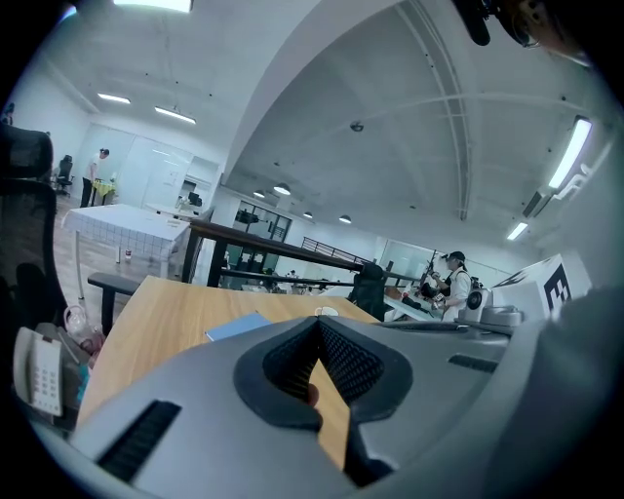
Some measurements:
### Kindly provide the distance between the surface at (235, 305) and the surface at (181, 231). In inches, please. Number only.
45.2

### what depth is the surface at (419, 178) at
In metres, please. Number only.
2.979

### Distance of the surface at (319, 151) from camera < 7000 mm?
yes

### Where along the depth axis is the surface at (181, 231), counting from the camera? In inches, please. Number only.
43.2

